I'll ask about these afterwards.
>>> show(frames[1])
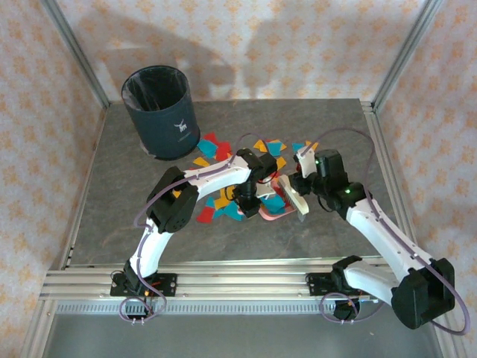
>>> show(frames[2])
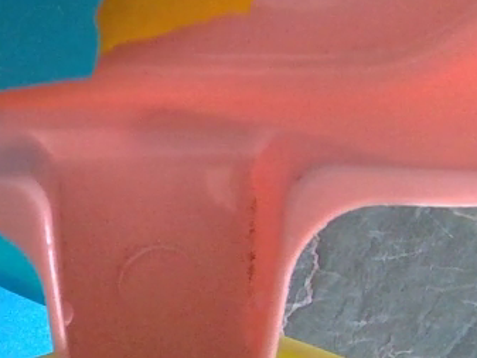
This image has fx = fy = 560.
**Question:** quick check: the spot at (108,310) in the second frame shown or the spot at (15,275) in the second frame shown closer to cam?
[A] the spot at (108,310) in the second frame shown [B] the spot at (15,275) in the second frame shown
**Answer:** [A] the spot at (108,310) in the second frame shown

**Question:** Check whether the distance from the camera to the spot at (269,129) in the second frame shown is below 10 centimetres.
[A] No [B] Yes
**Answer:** [B] Yes

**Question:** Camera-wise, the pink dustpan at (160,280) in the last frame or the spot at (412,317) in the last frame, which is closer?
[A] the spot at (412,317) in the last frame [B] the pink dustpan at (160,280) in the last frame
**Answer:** [B] the pink dustpan at (160,280) in the last frame

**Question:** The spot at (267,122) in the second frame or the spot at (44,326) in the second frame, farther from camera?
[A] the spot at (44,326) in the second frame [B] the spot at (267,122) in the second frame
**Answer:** [A] the spot at (44,326) in the second frame

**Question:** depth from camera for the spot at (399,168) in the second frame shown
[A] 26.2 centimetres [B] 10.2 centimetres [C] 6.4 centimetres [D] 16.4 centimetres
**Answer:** [C] 6.4 centimetres

